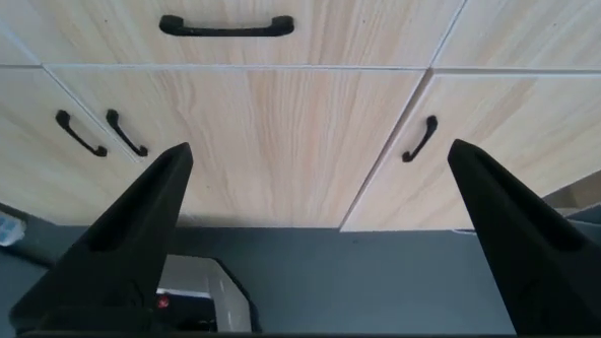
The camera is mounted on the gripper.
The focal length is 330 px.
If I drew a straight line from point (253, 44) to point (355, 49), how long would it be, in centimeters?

I get 11.1 centimeters.

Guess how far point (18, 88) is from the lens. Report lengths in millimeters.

Looks like 396 millimeters.

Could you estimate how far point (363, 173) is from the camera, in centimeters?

Estimated at 69.2 centimeters.

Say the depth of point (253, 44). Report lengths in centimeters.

Roughly 34.2 centimeters.

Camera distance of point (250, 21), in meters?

That's 0.316 meters.

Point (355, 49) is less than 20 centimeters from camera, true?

No.

